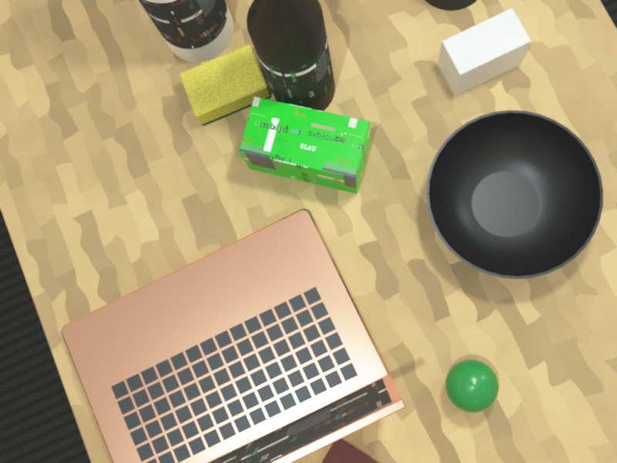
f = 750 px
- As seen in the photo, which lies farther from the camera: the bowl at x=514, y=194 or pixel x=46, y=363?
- Pixel x=46, y=363
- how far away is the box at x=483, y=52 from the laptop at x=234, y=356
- Approximately 0.444 metres
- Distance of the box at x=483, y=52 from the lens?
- Approximately 0.833 metres
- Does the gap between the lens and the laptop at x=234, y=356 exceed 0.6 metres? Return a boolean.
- True
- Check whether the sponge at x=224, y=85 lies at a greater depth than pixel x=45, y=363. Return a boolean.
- False
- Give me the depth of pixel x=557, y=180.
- Approximately 0.852 metres
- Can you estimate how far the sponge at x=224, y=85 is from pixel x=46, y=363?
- Approximately 1.130 metres
